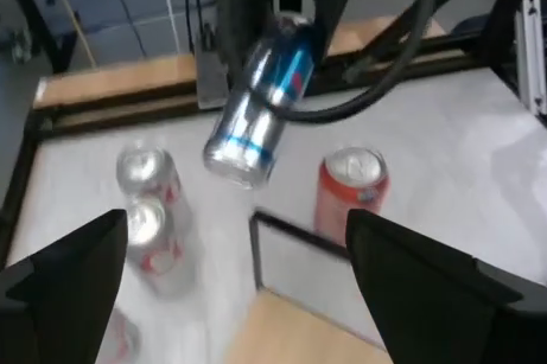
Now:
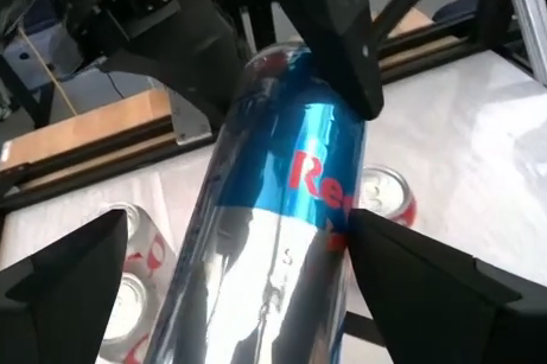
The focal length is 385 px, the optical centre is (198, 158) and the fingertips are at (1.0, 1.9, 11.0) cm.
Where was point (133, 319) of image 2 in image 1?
[152, 232]
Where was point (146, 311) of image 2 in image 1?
[163, 230]
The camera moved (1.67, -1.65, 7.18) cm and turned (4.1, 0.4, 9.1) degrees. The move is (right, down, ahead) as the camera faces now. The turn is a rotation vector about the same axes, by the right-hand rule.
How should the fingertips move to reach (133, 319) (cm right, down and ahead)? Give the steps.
Same point in image 1: (152, 232)
Lens distortion: small
Corrected for the turn = (152, 232) rotated by (-4.1, -0.4, -9.1) degrees = (163, 268)
Disparity in y = 268 - 319 = -51 px
Pixels from centre = 268 - 158 = 110 px
Depth = (focal length * move down - pixels from centre * move ahead) / disparity = (385 * (-1.65) - 110 * 7.18) / (-51) = (-635.25 - 789.8) / (-51) = -1425.05 / (-51) = 27.9 cm
Right of the camera = (x - centre x) * depth / focal length = (133 - 198) * 27.9 / 385 = -4.7 cm
Down from the camera = (y - centre y) * depth / focal length = (319 - 158) * 27.9 / 385 = 11.7 cm
From the fingertips = (right, down, depth) - fingertips = (-4.7, 11.7, 27.9) - (1.0, 1.9, 11.0) = (-5.7, 9.8, 16.9) cm
Would closing now pinch that exact spot? no
